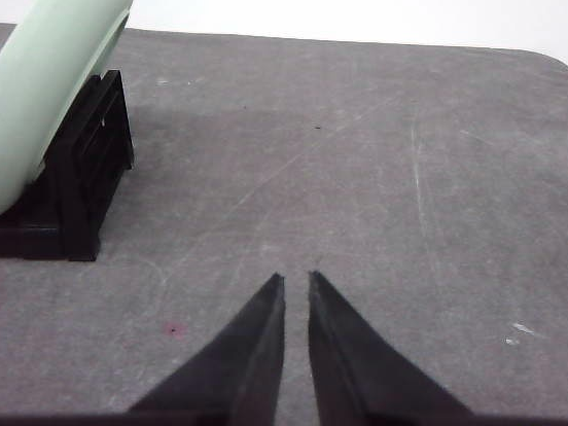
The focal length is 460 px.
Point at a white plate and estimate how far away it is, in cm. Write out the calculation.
Position in the image: (62, 45)
Opposite edges: (0, 53), (73, 98)
Size in the image = sqrt((73 - 0)^2 + (98 - 53)^2) = 86 px
Physical size: about 3.9 cm
Distance from the camera = focal length * physical size / size in the image = 460 * 3.9 / 86 = 20.9 cm
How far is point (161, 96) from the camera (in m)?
0.49
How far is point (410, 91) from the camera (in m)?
0.55
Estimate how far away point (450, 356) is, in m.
0.24
